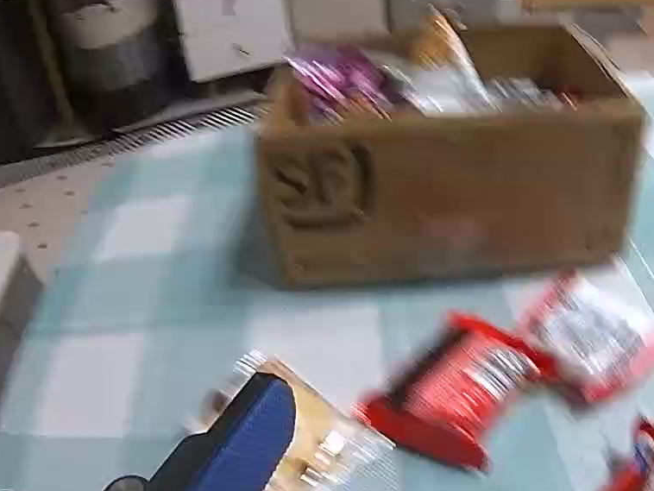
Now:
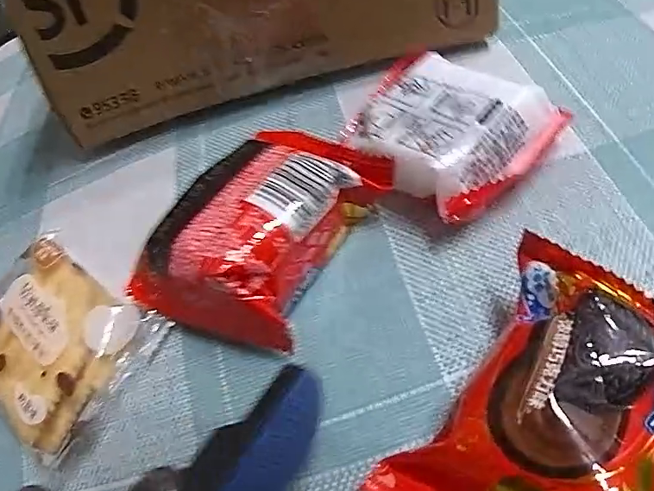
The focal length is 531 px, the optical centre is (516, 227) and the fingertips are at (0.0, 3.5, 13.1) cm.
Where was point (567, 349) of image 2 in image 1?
out of view
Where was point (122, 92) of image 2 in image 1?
[338, 255]
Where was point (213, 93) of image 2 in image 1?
[410, 271]
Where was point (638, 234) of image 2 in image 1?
out of view
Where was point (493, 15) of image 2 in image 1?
[620, 241]
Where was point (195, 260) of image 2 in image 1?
[428, 405]
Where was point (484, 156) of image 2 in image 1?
[615, 361]
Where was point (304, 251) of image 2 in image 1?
[497, 409]
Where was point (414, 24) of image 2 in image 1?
[566, 246]
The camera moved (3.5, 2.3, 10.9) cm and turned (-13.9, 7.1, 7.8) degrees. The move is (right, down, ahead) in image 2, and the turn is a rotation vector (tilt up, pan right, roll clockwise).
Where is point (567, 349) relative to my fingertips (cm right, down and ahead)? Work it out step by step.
Match in image 1: out of view, so can't triangulate
Depth by eye: about 12.2 cm
Right of the camera = (x - centre x) * depth / focal length = (567 - 516) * 12.2 / 531 = 1.2 cm
Down from the camera = (y - centre y) * depth / focal length = (349 - 227) * 12.2 / 531 = 2.8 cm
Offset = (right, down, depth) - fingertips = (1.2, 2.8, 12.2) - (0.0, 3.5, 13.1) = (1.2, -0.7, -0.9) cm
Between the fingers? yes
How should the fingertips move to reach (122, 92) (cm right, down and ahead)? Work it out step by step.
Match in image 1: (338, 255)
Lens distortion: too large to triangulate
Depth by eye: about 18.9 cm
Right of the camera: about -18.2 cm
Down from the camera: about -6.2 cm
Offset = (right, down, depth) - fingertips = (-18.2, -6.2, 18.9) - (0.0, 3.5, 13.1) = (-18.2, -9.7, 5.8) cm
Between the fingers? no
